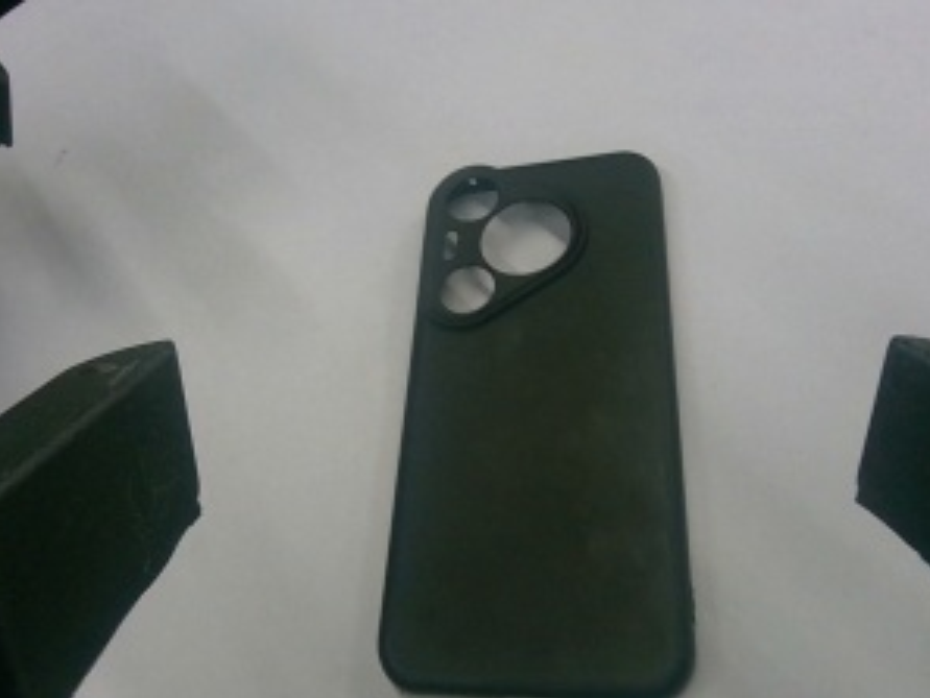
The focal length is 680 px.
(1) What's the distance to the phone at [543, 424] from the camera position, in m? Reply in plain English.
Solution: Seen from the camera, the phone at [543, 424] lies at a depth of 0.188 metres.
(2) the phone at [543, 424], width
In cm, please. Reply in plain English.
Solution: The span of the phone at [543, 424] from edge to edge is 7.6 centimetres.
